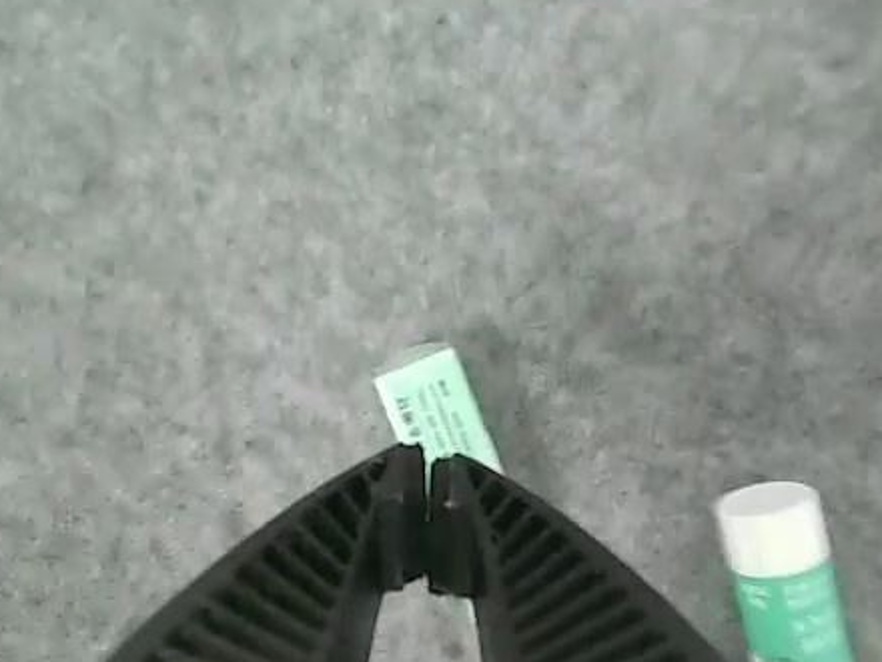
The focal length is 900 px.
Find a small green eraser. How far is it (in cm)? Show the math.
Location: (423, 388)
Edge pixels: (395, 433), (475, 401)
Size in the image = sqrt((475 - 395)^2 + (433 - 401)^2) = 86 px
Actual size ≈ 1.6 cm
Depth = focal length * actual size / size in the image = 900 * 1.6 / 86 = 16.7 cm
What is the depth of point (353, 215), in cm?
17.8
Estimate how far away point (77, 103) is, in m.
0.17
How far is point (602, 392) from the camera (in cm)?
18.6
